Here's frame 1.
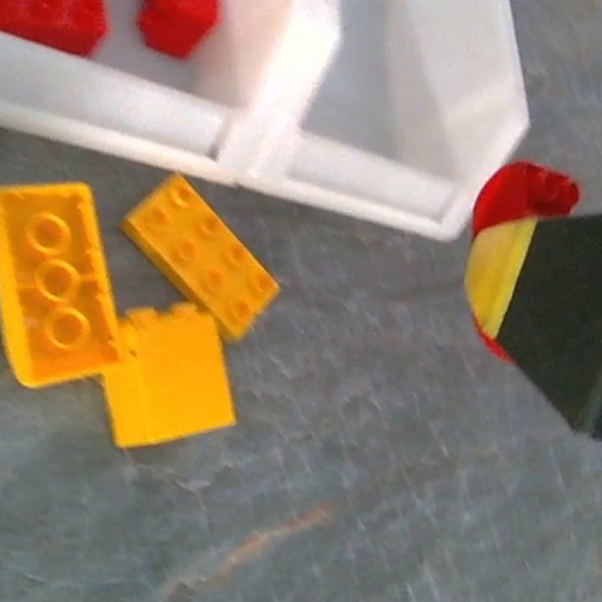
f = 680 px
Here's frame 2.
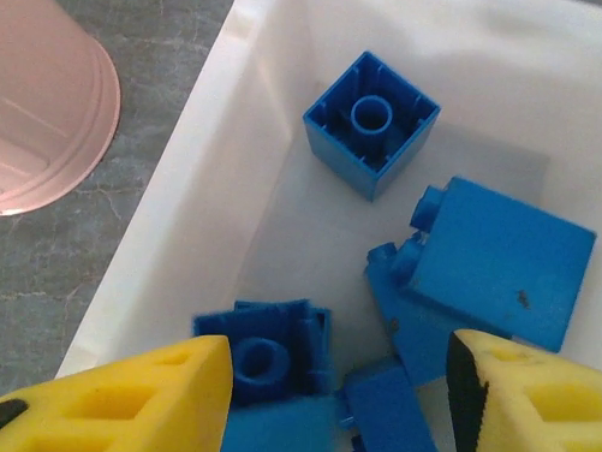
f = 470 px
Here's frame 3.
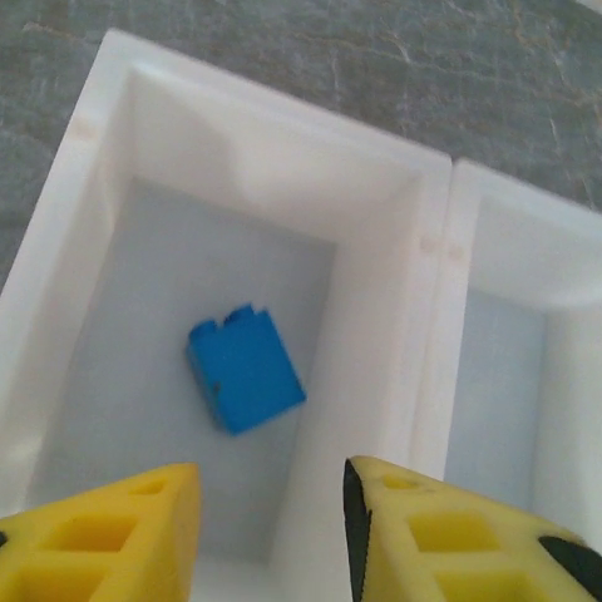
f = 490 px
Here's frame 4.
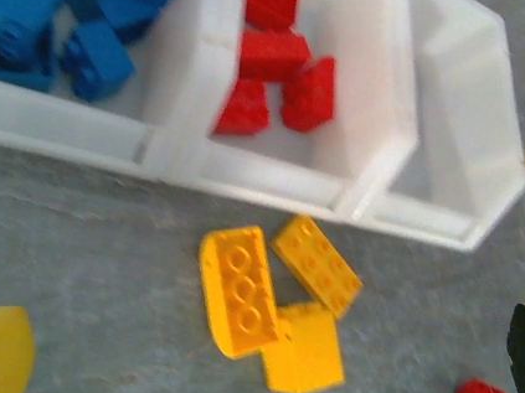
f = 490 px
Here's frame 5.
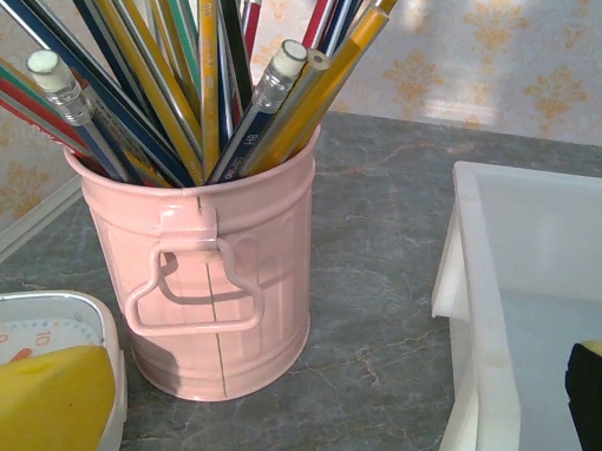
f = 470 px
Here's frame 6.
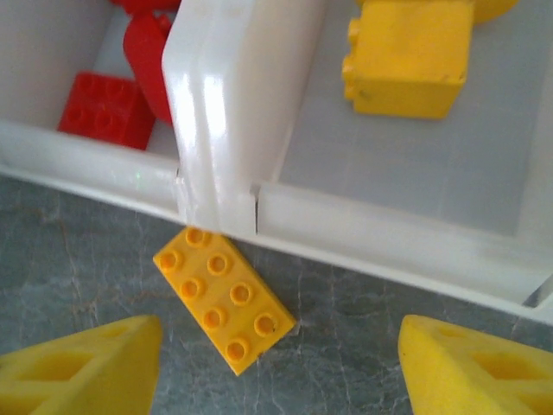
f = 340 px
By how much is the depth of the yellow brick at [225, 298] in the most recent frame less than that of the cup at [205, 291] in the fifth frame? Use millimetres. 28 mm
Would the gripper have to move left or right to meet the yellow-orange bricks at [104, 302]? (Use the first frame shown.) Left
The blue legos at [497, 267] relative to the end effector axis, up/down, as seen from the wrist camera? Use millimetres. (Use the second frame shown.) Up 3 mm
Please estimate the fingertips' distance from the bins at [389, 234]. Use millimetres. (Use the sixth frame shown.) 43 mm
